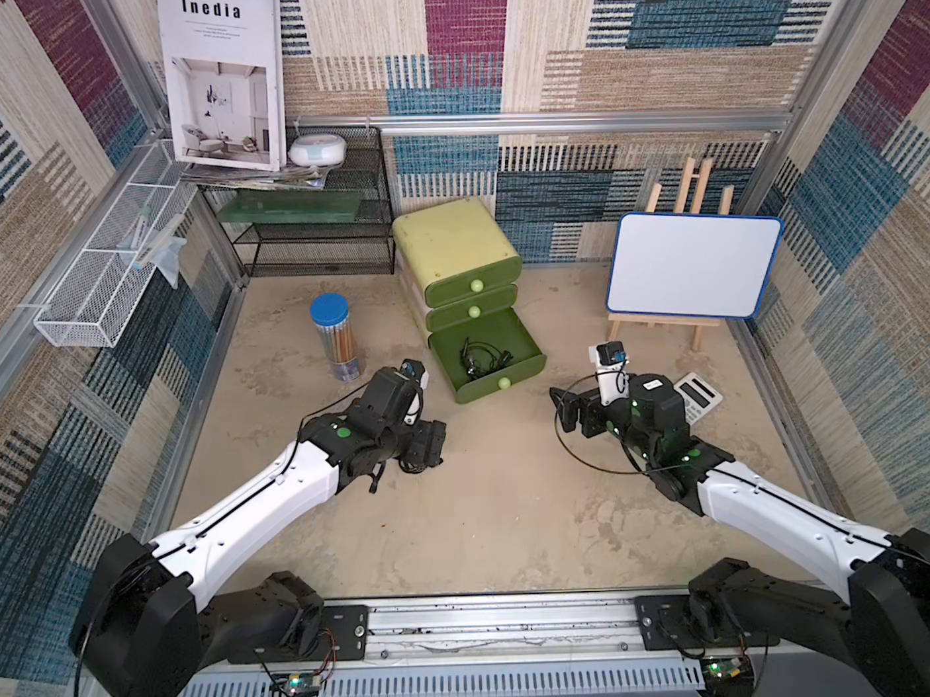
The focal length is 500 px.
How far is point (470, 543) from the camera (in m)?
0.838
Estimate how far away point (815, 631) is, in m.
0.517
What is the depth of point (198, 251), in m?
1.109
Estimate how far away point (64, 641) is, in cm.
71.4
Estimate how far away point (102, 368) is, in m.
0.799
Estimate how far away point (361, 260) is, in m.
1.248
